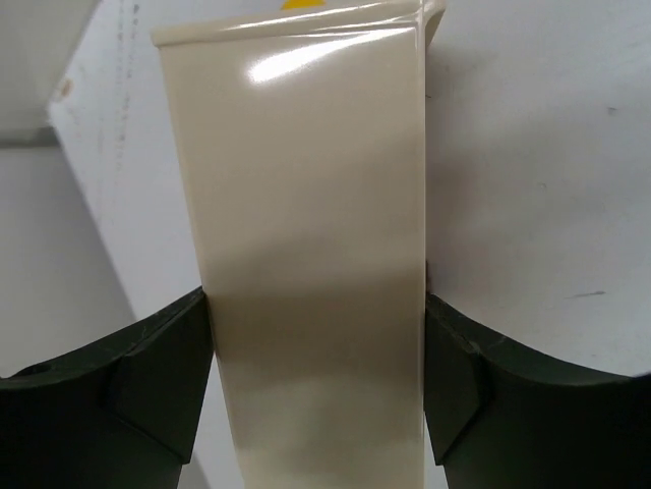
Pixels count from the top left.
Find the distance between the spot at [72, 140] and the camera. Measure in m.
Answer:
I'd say 0.380 m.
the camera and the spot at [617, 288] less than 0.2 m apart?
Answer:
yes
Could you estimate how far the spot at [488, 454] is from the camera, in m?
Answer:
Looks like 0.076 m.
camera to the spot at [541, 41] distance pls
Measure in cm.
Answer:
Roughly 13.2 cm from the viewpoint.
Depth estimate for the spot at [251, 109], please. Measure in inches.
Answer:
The camera is 4.2 in from the spot at [251, 109].
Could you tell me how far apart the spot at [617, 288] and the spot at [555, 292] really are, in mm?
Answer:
The distance is about 20 mm.
